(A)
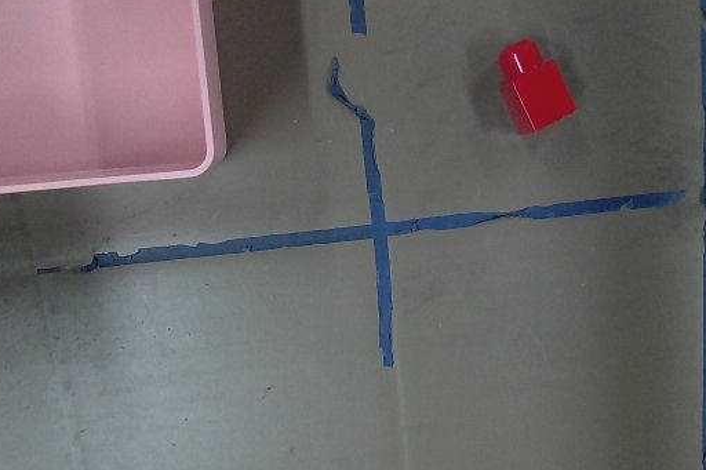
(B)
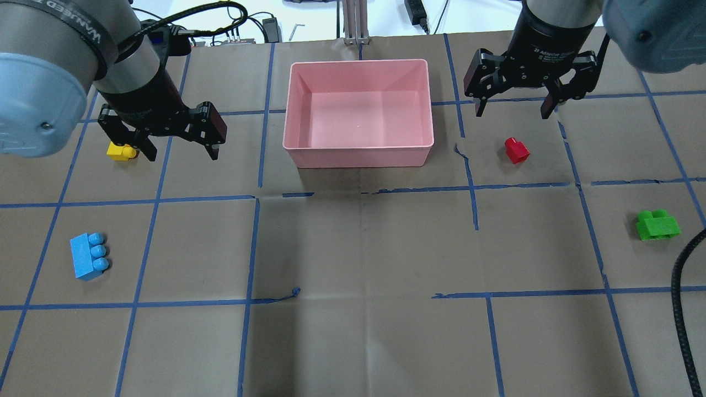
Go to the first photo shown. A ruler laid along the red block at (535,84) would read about 5.8 centimetres.
